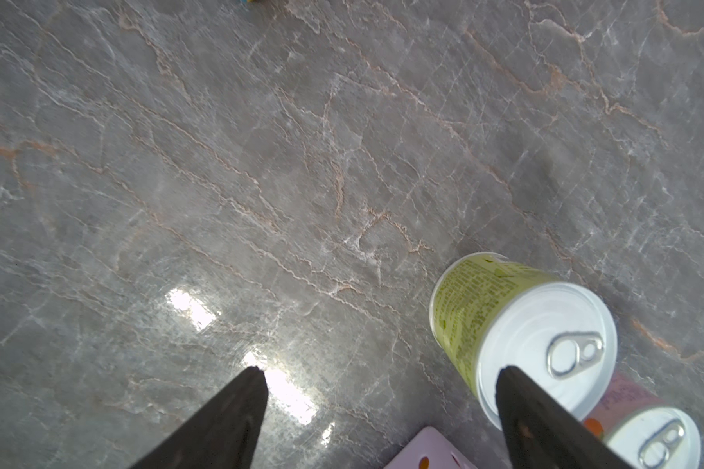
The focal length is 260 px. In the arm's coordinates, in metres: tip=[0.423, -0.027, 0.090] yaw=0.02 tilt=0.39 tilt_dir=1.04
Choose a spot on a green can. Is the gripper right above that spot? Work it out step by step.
Green can: pixel (505, 324)
Going straight down, the gripper lands at: (352, 298)
Error right in the picture ≈ 0.067 m
Error up in the picture ≈ 0.004 m
Picture right, in the arm's axes = (cos(yaw), sin(yaw)) = (cos(0.02), sin(0.02)) = (1.000, 0.020)
Picture up, in the arm's axes = (-sin(yaw), cos(yaw)) = (-0.020, 1.000)
Move = error right × picture right + error up × picture up = 0.067 × (1.000, 0.020) + 0.004 × (-0.020, 1.000) = (0.067, 0.005) m
Target = tip + move = (0.423, -0.027) + (0.067, 0.005) = (0.490, -0.022) m
Length of the move = √(0.067² + 0.005²) = 0.067 m
Lined up (within 0.02 m)? 0.067 ≥ 0.02, so no
